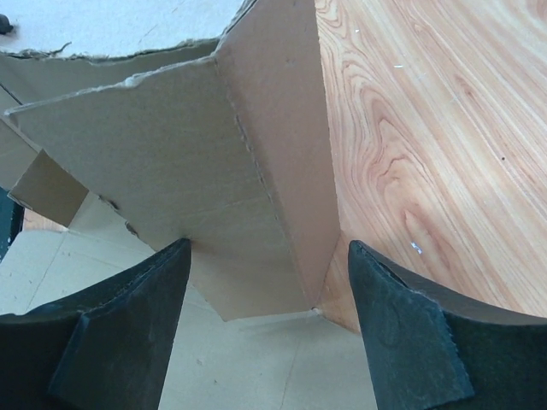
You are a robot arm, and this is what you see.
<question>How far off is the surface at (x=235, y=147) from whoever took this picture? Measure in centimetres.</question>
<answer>10.2</answer>
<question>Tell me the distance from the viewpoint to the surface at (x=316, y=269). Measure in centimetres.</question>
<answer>20.4</answer>
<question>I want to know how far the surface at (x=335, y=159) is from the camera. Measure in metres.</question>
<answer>0.272</answer>
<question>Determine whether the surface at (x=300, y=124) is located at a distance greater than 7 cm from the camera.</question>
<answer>yes</answer>
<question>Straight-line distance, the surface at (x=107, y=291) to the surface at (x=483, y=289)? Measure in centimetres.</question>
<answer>21.1</answer>
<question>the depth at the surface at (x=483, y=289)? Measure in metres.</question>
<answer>0.203</answer>
